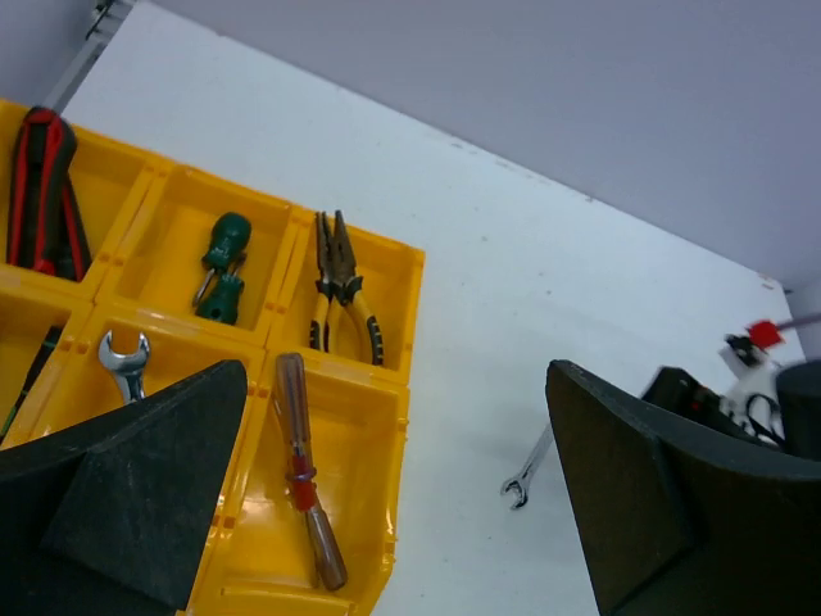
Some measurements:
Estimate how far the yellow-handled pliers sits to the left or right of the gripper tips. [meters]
0.063 left
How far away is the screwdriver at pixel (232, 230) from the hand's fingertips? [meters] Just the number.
0.356
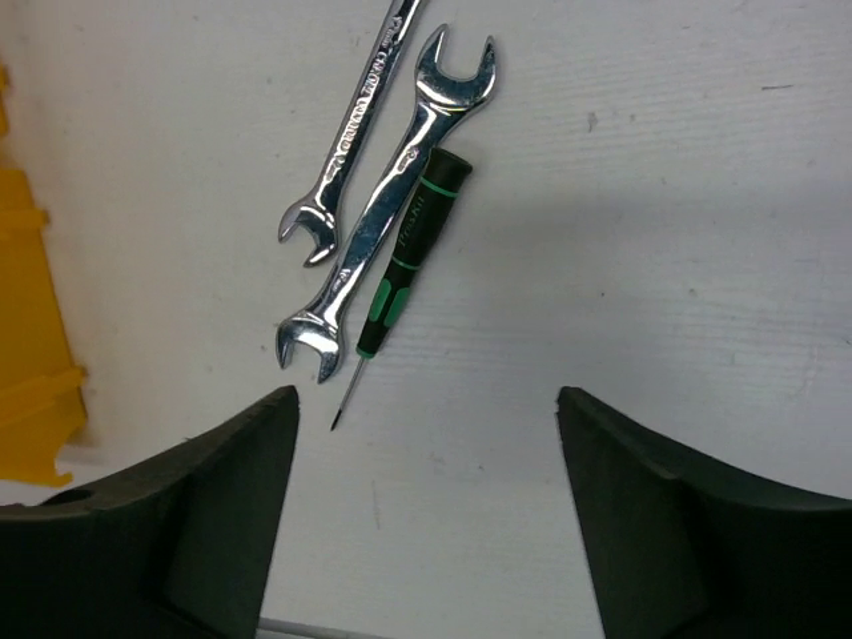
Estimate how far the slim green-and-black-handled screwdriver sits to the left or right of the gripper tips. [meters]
0.008 right
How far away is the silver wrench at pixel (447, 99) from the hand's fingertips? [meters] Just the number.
0.128
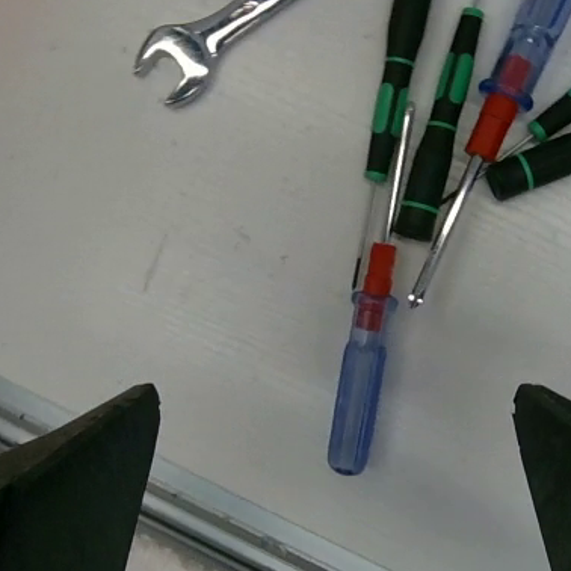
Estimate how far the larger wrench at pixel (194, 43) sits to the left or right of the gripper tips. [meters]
0.063 left
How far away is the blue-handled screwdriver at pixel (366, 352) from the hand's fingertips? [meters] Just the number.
0.106
